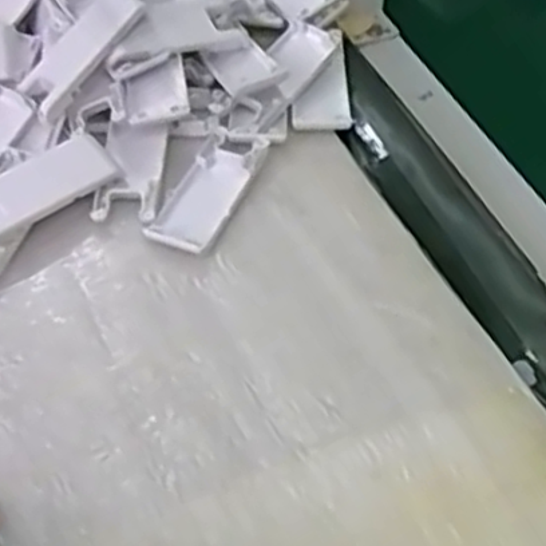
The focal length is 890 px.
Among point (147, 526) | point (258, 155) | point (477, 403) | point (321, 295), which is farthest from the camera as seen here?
point (258, 155)

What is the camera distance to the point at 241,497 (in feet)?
1.36

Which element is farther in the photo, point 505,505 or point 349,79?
point 349,79

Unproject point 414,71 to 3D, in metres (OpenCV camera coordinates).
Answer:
(0.101, -0.144, 0.652)

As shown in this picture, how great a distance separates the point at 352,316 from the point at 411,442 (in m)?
0.08

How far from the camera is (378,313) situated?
0.49 metres

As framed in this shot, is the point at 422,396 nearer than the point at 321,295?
Yes

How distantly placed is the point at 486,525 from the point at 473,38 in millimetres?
497

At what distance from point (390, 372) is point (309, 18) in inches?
11.55

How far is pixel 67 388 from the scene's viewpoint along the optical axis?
0.46 m

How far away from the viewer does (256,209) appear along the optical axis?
1.793 ft

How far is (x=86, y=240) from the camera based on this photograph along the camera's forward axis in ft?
1.73

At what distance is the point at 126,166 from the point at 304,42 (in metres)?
0.16

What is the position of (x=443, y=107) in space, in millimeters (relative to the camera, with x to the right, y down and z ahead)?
(118, -114, 630)

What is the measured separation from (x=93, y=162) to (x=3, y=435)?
187mm

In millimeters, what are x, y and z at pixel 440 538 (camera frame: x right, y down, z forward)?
(77, 122, 408)

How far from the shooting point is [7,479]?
0.42 metres

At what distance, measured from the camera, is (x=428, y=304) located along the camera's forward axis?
0.49 m

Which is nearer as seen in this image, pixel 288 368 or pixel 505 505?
pixel 505 505

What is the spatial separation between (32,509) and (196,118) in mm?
283

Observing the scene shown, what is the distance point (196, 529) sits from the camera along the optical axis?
405 millimetres

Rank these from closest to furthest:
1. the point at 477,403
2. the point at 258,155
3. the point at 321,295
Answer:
the point at 477,403 < the point at 321,295 < the point at 258,155

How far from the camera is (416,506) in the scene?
417 millimetres
